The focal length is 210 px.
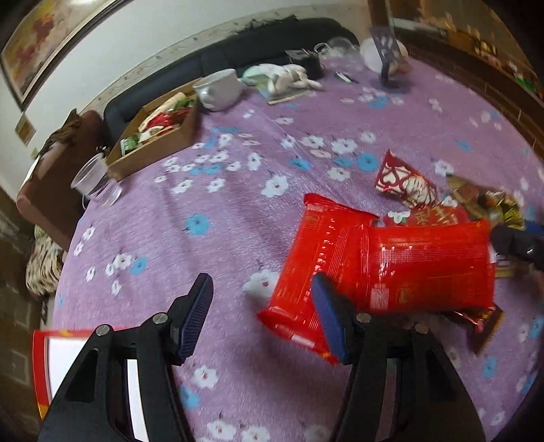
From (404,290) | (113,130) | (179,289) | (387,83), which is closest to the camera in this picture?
(404,290)

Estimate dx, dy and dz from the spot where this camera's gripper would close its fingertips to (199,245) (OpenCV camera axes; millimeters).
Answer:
(-55, -15, 50)

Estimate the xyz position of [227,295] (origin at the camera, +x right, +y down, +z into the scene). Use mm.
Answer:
(-25, 54, 149)

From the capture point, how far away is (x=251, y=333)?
12.8 centimetres

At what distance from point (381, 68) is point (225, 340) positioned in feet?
1.527

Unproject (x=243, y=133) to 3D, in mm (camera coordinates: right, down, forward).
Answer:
(-24, -119, 262)

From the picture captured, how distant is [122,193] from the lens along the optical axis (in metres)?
0.284

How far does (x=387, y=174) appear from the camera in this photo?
0.145 m

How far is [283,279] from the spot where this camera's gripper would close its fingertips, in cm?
1.4

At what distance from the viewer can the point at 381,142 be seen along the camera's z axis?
0.626ft

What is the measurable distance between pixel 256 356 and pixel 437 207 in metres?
0.170

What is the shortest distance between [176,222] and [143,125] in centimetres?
37.4

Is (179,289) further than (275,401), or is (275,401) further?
(179,289)

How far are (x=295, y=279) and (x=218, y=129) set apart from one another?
0.845ft

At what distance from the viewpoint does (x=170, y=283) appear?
0.167 metres

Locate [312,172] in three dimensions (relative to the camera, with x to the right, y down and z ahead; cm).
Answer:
(4.7, -4.7, 18.7)

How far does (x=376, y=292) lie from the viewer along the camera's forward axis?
0.343 feet

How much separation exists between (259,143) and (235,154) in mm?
31

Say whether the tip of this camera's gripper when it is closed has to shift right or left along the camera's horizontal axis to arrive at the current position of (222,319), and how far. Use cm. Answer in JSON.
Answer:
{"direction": "left", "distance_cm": 2.8}

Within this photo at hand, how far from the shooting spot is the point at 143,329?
0.212 ft

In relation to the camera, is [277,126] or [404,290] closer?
[404,290]

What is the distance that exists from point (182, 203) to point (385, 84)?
393mm

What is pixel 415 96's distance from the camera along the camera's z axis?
23.1 cm

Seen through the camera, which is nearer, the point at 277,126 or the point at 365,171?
the point at 365,171

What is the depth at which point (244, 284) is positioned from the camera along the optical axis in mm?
150

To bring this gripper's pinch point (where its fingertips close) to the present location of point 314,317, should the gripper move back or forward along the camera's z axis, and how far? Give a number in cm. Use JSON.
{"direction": "back", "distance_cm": 1.9}

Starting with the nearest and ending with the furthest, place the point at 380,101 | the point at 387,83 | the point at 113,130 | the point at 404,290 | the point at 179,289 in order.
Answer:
the point at 404,290 < the point at 179,289 < the point at 380,101 < the point at 387,83 < the point at 113,130
